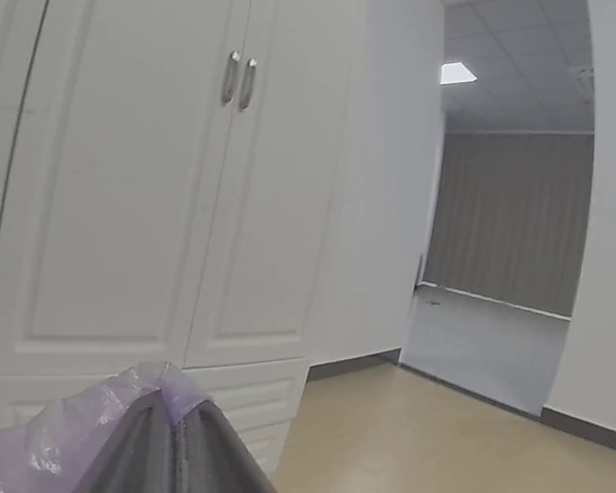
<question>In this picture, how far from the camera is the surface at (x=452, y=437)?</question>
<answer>That's 178.1 cm.</answer>
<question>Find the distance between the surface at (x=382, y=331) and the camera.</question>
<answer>The camera is 254.7 cm from the surface at (x=382, y=331).</answer>
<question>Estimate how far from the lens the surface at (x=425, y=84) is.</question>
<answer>Roughly 248.9 cm from the viewpoint.</answer>
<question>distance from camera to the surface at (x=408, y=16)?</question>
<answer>The depth is 228.3 cm.</answer>
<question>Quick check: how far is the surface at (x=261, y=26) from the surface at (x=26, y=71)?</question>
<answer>I'd say 50.3 cm.</answer>
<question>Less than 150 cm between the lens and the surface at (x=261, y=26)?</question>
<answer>Yes</answer>
